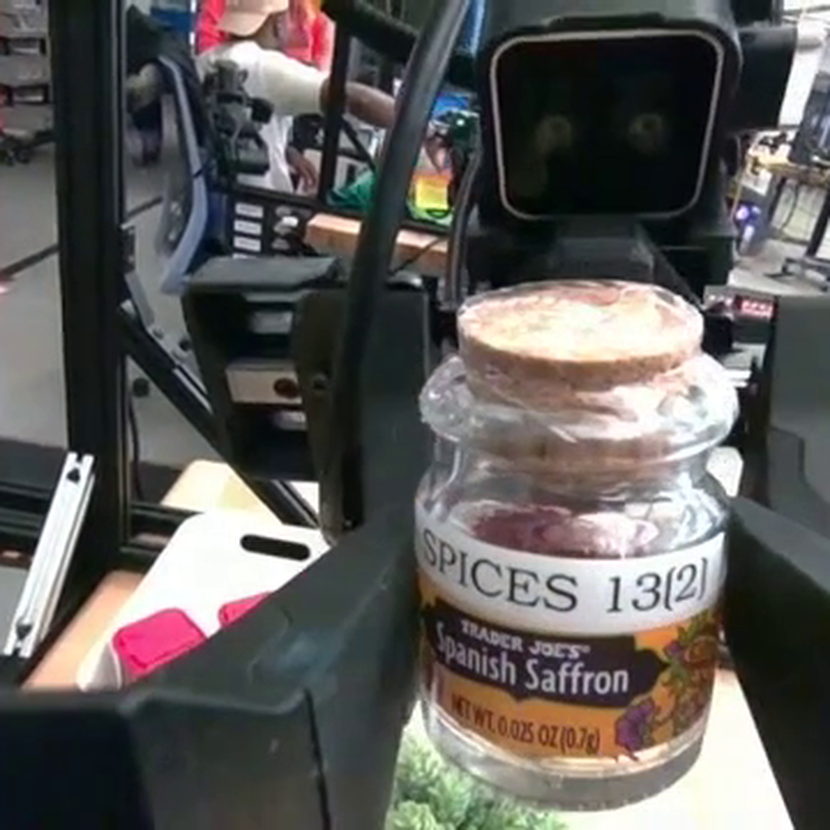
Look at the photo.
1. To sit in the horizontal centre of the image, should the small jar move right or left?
left
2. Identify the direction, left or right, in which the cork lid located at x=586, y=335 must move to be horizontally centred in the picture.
left
